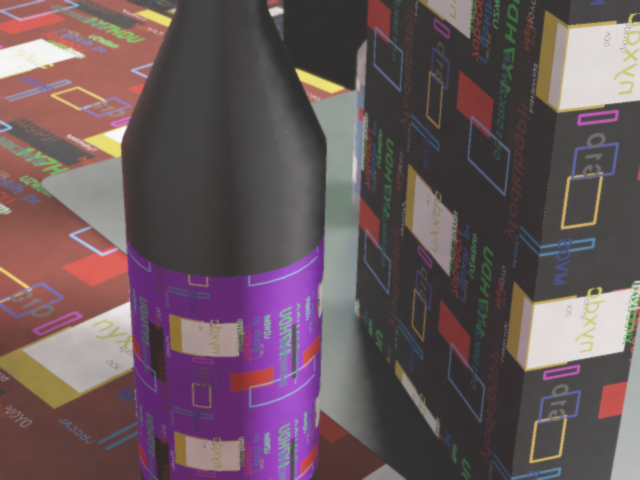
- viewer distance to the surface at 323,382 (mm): 643
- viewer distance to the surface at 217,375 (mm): 464
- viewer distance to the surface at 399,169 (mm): 604
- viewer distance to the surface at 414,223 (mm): 595
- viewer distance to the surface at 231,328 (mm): 455
